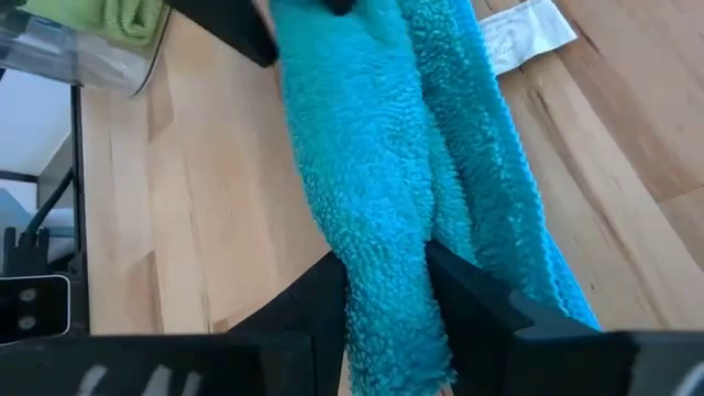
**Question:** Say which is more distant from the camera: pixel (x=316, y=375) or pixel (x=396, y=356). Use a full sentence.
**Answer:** As for pixel (x=316, y=375) and pixel (x=396, y=356), the farther away is pixel (x=396, y=356).

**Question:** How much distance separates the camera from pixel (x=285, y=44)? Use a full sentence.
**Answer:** The camera sees pixel (x=285, y=44) at a depth of 4.9 inches.

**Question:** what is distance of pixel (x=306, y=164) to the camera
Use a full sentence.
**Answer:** Pixel (x=306, y=164) appears at a camera distance of 4.3 inches.

